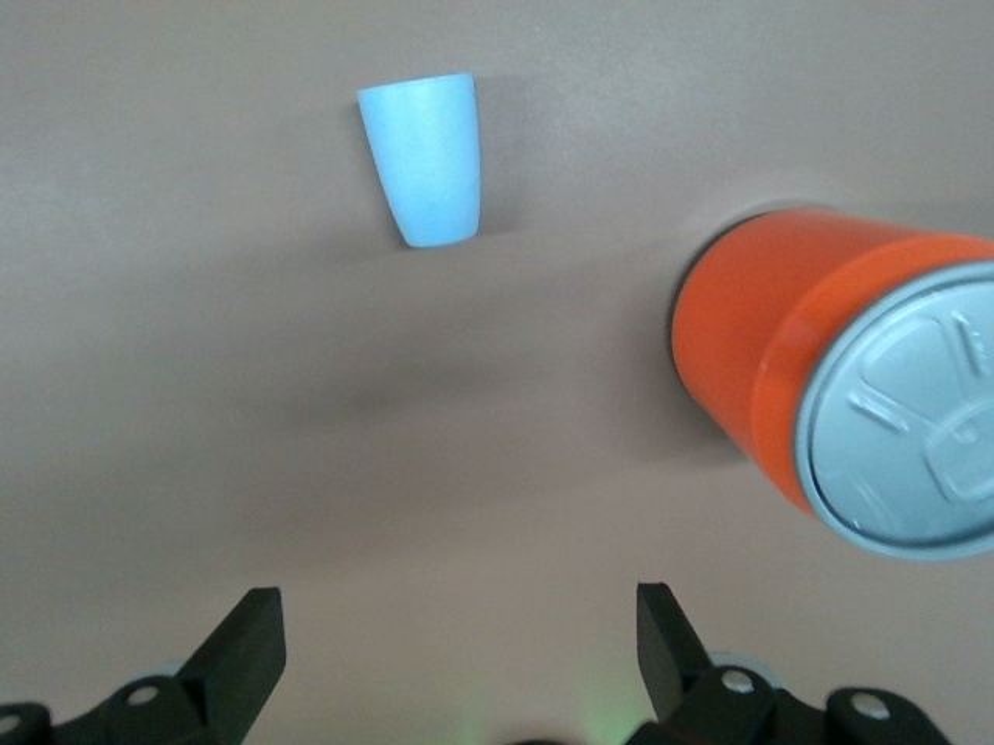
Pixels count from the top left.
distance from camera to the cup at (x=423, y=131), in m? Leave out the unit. 0.367
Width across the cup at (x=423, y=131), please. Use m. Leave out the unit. 0.067
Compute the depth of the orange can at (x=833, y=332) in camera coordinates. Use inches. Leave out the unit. 11.6
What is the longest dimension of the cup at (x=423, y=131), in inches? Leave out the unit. 4.1
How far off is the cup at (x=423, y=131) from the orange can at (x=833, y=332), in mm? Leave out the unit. 258
